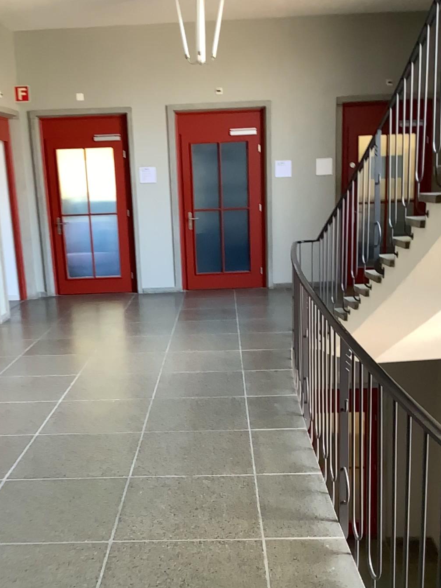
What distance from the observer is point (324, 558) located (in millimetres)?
2934

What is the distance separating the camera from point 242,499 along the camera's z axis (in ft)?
11.4

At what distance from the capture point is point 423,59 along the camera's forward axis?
4229 mm

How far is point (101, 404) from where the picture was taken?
492 cm

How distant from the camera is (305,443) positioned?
13.7 feet

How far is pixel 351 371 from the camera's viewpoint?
2976 millimetres

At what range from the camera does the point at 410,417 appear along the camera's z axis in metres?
2.17

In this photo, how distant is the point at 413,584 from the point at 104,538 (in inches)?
60.2

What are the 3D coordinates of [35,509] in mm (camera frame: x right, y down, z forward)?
(-918, 1070, 3396)

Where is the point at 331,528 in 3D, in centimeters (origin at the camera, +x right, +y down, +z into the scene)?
(51, 108, 319)

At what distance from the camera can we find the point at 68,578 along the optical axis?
2.80m

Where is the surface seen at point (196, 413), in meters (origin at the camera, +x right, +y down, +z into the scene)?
(-0.16, 0.81, 4.69)

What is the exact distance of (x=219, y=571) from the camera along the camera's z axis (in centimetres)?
285
